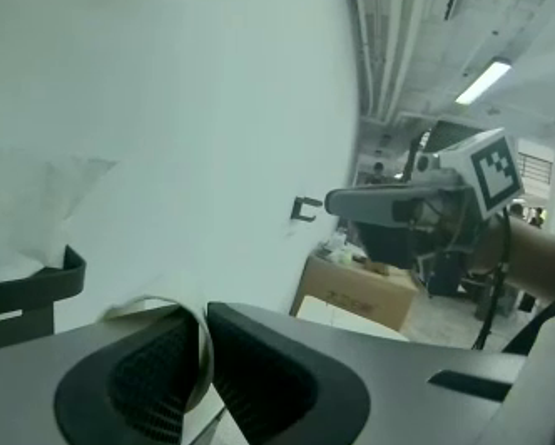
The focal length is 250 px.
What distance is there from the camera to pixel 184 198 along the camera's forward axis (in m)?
0.378

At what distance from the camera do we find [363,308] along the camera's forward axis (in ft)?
6.902

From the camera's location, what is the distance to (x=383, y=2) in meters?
1.810

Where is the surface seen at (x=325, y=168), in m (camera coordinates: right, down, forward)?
(0.343, -0.375, 1.805)

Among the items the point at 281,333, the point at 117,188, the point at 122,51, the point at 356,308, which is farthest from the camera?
the point at 356,308

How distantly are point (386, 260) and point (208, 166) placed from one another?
0.305 meters

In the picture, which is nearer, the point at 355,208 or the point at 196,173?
the point at 355,208

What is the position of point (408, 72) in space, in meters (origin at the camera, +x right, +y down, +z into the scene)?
(2.176, -2.198, 3.550)

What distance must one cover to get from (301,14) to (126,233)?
0.872m

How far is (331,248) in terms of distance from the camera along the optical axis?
238.4cm

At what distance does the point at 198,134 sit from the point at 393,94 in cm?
465.2

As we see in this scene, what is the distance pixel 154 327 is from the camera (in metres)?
0.080

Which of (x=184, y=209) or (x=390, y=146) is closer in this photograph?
(x=184, y=209)

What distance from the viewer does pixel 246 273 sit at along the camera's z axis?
0.782m

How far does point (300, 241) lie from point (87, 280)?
137.4cm

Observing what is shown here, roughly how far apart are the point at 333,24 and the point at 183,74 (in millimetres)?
1383

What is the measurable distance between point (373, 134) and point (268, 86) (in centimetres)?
613.9

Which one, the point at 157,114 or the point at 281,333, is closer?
the point at 281,333

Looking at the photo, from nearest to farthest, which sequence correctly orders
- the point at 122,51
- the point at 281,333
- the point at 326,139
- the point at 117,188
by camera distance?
the point at 281,333, the point at 122,51, the point at 117,188, the point at 326,139

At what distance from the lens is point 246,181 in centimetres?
59.2

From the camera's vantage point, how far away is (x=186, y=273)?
448 mm

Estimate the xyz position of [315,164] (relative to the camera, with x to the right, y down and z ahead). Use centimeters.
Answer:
(21.6, -31.5, 142.0)

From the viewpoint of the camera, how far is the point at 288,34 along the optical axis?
624mm
